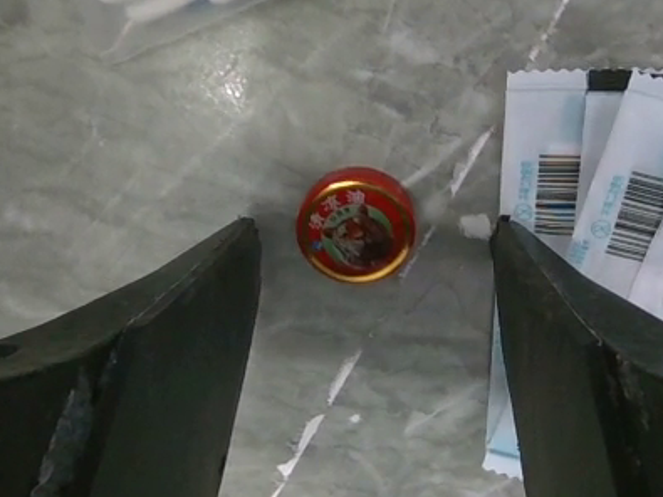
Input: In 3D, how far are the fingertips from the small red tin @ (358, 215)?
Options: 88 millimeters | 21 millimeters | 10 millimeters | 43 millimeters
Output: 10 millimeters
